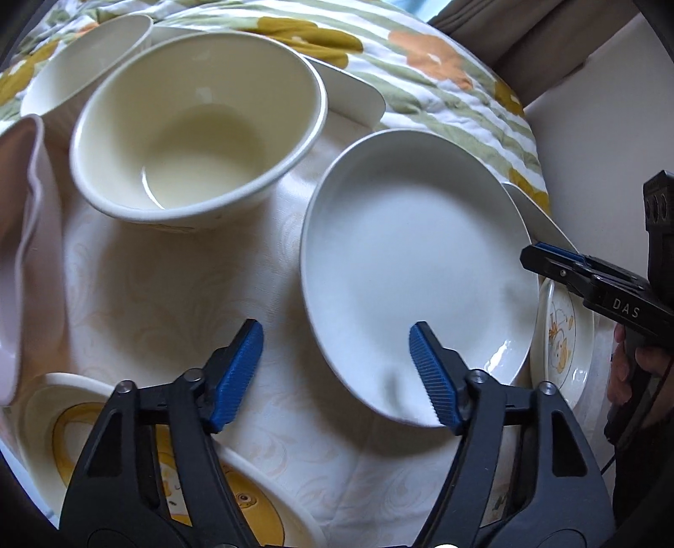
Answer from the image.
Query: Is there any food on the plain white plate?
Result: No, the plain white plate is empty.
Query: How far back from the lens is the spot at pixel (255, 68)? (Unit: millimetres)
Result: Looks like 101 millimetres.
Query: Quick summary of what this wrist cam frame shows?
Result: A black gripper with blue pads is over a table of pale bowls and plates, with a floral striped fabric behind and a second handheld gripper at the right.
Query: The spot at pixel (115, 263) and the cream bowl at pixel (197, 127): distance? (Unit: millimetres)
Result: Looks like 91 millimetres.
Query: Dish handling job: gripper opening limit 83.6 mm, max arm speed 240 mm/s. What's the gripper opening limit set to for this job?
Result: The gripper opening limit is 83.6 mm.
Query: how far away is the plain white plate at pixel (412, 260) from the camera in this shot
(Unit: millimetres)
Result: Estimated at 157 millimetres.
Query: Which of these is closer to the viewer: the cream bowl at pixel (197, 127) or the spot at pixel (397, 107)?
Result: The cream bowl at pixel (197, 127) is closer to the camera.
